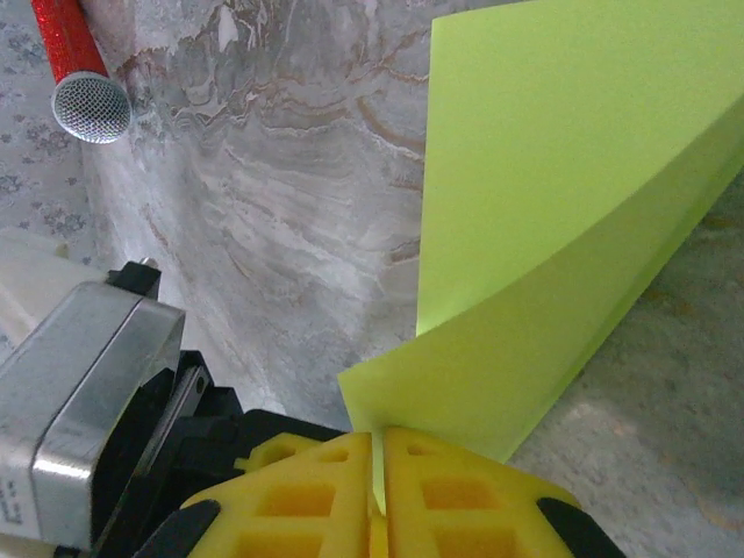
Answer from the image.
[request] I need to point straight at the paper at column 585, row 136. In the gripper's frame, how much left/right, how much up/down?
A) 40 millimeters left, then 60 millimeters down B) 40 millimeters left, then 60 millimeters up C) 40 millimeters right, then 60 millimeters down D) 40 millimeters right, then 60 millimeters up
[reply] D) 40 millimeters right, then 60 millimeters up
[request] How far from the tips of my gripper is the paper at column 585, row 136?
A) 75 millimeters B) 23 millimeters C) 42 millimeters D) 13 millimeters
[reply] A) 75 millimeters
